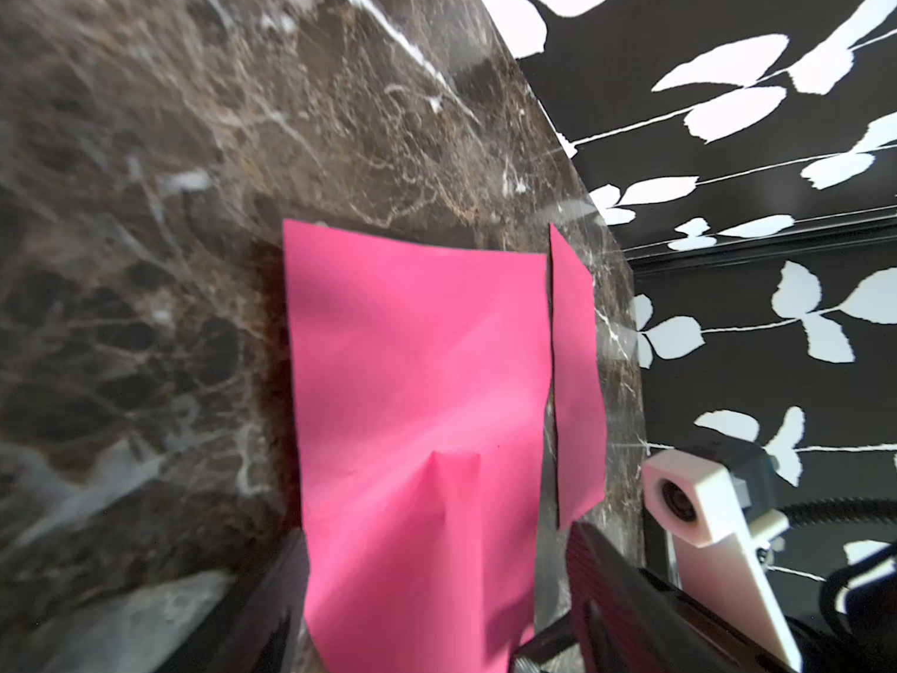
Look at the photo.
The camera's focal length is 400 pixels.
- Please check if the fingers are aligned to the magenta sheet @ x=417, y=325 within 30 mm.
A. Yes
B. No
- A
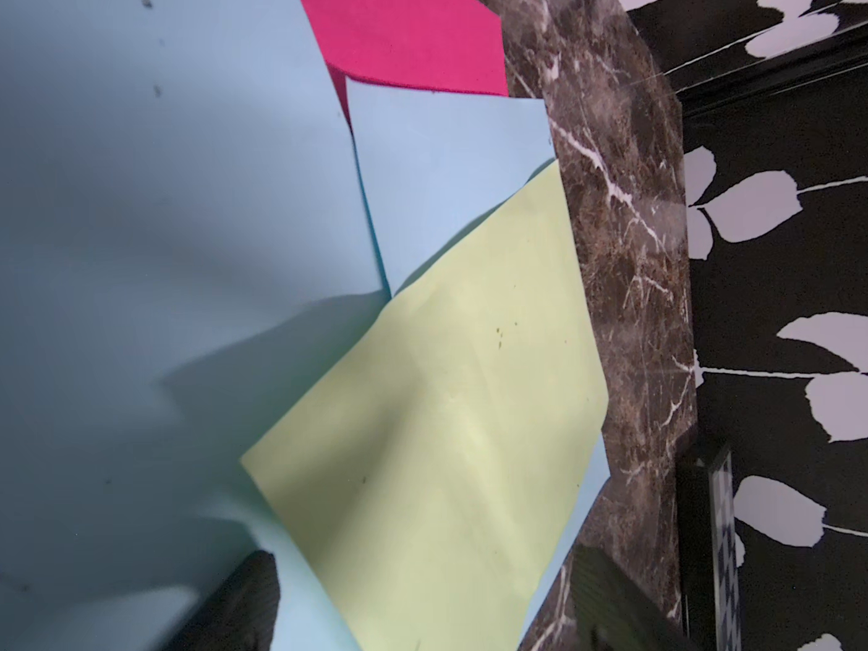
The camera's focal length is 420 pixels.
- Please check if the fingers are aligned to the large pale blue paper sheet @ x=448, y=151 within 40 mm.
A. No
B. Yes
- A
